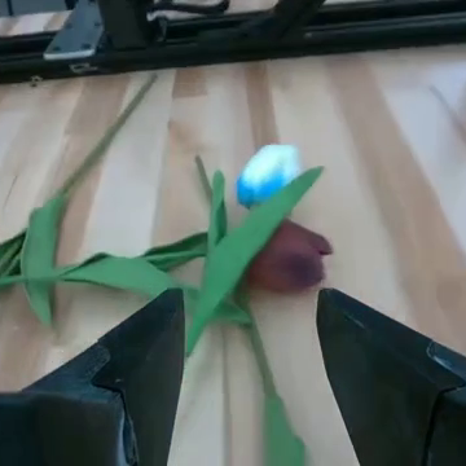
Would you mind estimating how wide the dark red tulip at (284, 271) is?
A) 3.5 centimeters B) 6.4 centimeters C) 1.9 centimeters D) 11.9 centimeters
A)
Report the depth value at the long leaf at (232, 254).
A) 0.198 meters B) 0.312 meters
A)
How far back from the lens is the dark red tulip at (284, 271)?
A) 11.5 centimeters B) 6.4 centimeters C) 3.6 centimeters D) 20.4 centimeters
D)
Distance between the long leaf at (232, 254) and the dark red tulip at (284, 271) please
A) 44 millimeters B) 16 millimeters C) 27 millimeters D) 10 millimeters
C)
